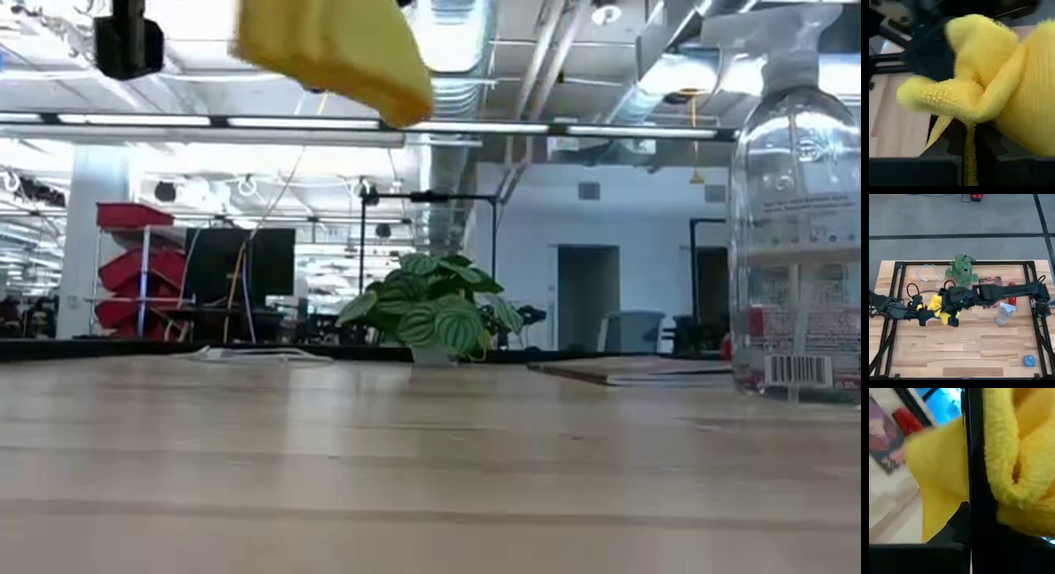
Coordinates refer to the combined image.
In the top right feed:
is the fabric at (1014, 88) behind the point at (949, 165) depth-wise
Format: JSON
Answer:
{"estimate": true}
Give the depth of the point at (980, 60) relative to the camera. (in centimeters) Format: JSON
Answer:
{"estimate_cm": 9.8}
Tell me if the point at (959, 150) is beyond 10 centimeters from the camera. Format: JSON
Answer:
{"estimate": false}
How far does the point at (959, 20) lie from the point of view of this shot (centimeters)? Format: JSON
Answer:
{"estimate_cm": 10.4}
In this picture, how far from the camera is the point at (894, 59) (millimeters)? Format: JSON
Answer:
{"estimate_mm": 503}
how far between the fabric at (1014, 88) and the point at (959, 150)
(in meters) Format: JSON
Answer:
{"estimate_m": 0.046}
